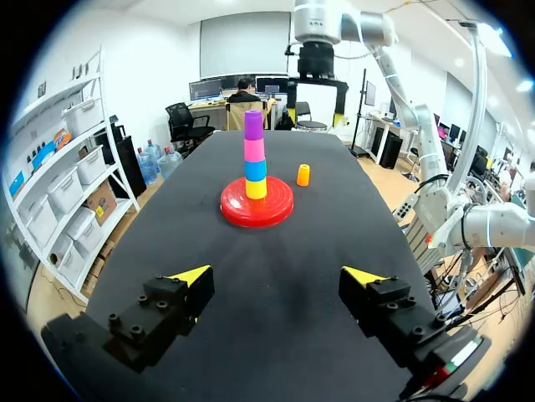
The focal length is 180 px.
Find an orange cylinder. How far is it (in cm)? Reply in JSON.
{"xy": [303, 175], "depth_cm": 46.9}
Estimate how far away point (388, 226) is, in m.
0.363
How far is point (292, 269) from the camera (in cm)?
28.5
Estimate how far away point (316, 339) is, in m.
0.188
